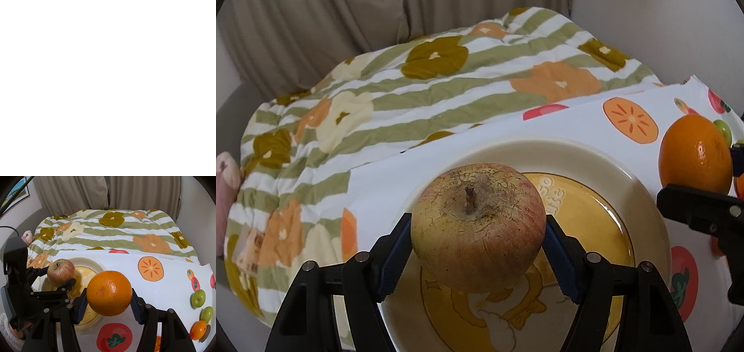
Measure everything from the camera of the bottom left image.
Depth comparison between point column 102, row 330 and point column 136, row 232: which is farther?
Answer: Point column 136, row 232
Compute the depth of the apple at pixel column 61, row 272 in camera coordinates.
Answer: About 15.5 centimeters
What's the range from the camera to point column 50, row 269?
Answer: About 15.7 centimeters
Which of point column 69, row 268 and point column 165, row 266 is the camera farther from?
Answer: Point column 165, row 266
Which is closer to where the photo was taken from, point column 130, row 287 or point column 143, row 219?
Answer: Point column 130, row 287
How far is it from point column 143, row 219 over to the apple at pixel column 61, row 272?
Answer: About 89.8 centimeters
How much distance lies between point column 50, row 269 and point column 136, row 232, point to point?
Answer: About 62.2 centimeters
